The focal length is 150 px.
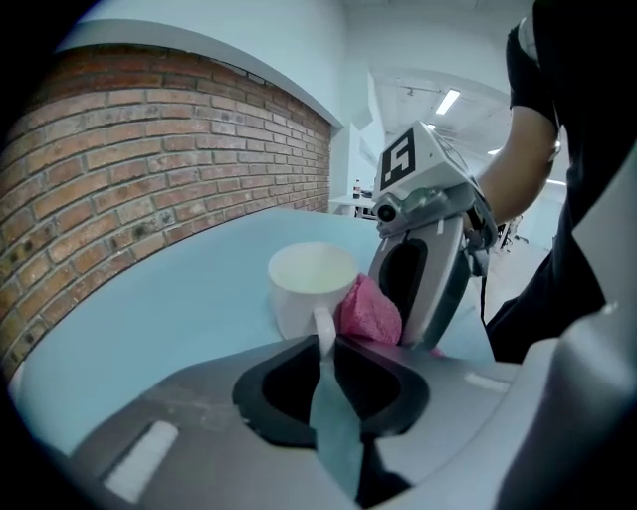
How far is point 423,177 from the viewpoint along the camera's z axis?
98mm

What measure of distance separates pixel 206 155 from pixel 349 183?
1012 millimetres

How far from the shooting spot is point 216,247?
0.329 meters

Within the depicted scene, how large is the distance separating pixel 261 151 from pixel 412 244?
675mm

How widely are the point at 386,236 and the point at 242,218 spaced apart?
1.781 feet

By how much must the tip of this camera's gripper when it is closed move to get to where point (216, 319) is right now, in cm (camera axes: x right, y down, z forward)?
(-14.9, 2.6, 6.1)

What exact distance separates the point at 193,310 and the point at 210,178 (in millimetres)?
426

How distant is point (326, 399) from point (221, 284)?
0.231 meters

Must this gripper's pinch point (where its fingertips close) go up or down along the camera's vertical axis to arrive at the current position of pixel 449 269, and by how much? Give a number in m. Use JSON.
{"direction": "up", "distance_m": 0.048}

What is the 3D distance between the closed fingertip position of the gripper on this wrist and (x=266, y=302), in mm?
133

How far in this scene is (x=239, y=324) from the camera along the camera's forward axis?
17.1 cm

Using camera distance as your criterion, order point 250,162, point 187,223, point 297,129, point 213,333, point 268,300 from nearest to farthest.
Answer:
point 213,333, point 268,300, point 187,223, point 250,162, point 297,129

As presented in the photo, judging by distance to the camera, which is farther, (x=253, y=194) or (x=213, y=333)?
(x=253, y=194)

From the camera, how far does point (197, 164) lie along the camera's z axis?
0.325 meters

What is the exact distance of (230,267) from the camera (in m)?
0.271

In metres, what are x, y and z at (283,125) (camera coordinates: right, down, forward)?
(-0.178, -0.637, 0.552)

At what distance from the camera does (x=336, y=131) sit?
911 millimetres

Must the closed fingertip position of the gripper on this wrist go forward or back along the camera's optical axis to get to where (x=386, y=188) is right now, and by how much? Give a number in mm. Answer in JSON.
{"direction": "forward", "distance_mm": 30}

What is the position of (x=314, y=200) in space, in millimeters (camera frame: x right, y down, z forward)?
(-50, -425, 1024)

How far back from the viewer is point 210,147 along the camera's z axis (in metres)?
0.338

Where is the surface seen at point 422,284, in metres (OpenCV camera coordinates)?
(0.070, 0.017, 0.091)

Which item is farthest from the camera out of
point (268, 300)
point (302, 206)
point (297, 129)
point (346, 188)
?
point (346, 188)

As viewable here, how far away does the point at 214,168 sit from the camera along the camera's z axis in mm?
379

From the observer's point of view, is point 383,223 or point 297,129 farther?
point 297,129

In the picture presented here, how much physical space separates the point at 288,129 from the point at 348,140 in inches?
21.58

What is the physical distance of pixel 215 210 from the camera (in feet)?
1.421

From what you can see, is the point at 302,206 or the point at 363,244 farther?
the point at 302,206
